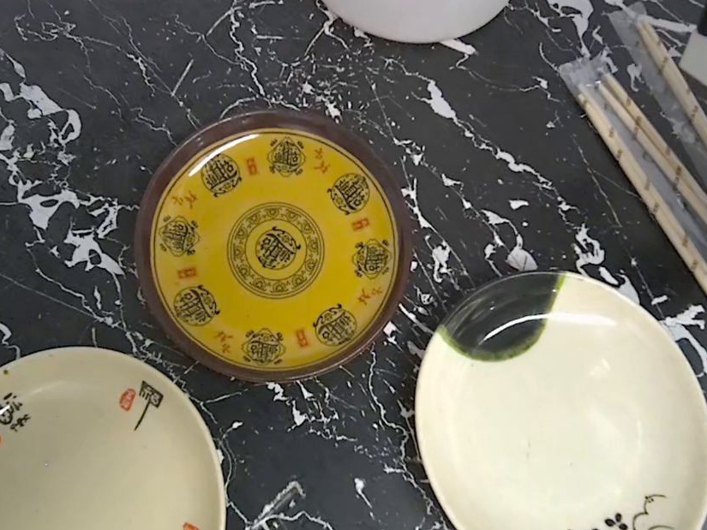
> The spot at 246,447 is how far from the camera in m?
0.28 m
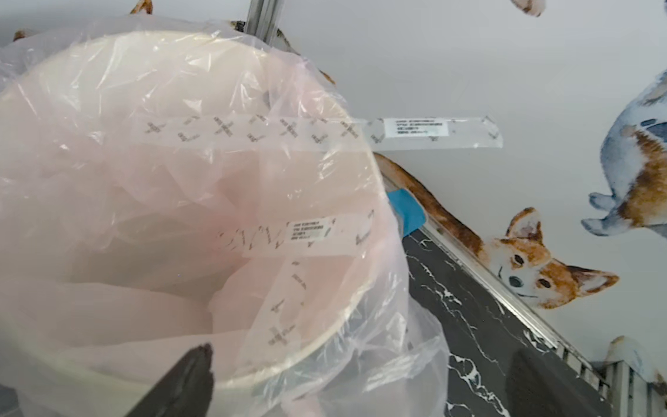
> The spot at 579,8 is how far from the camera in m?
0.37 m
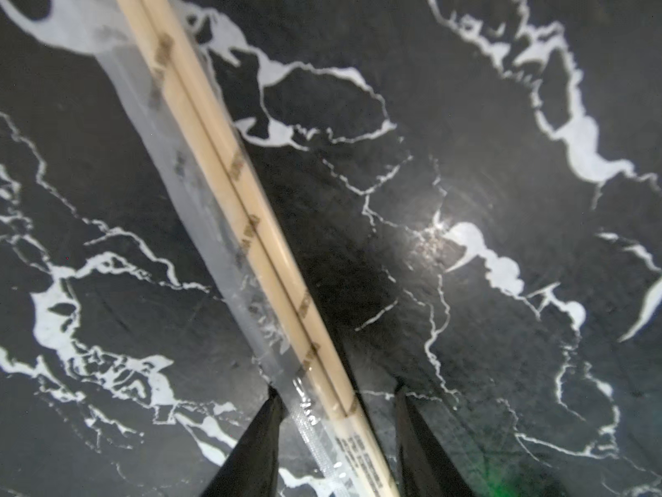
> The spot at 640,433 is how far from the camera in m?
0.09 m
